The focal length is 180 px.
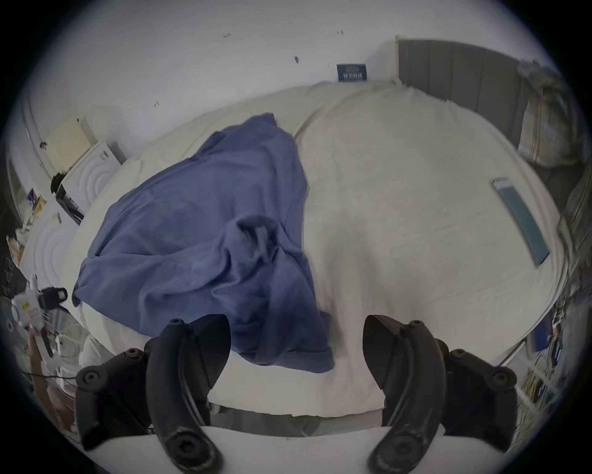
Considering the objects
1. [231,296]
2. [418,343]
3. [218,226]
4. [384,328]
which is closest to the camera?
[418,343]

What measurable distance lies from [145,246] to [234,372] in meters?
0.27

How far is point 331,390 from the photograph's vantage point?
0.10 m

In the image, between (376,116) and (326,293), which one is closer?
(326,293)

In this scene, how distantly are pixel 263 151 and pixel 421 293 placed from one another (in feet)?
1.05

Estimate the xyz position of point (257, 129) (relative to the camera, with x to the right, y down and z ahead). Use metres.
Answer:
(-0.077, -0.219, 0.307)

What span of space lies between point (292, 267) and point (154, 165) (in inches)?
23.35

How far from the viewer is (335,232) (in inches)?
6.58

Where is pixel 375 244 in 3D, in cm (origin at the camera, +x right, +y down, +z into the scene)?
(7.4, 0.6, 15.2)

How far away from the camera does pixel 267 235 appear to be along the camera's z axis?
203 millimetres

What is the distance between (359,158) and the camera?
22.4 cm

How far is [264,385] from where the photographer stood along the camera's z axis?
0.11 meters

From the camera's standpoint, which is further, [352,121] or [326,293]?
[352,121]

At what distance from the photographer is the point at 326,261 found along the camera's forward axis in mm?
153

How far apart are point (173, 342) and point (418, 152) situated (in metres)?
0.35

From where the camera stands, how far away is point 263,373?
0.11m

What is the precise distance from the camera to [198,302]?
0.579 feet

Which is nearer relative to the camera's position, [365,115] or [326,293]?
[326,293]

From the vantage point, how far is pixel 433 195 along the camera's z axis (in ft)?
0.55

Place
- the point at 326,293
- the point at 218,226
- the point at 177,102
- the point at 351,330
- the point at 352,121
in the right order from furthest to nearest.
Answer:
the point at 177,102 → the point at 352,121 → the point at 218,226 → the point at 326,293 → the point at 351,330

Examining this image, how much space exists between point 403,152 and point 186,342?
0.33 meters

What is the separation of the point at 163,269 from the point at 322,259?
0.22 metres

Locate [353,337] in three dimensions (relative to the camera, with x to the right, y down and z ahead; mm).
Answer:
(44, 76, 115)
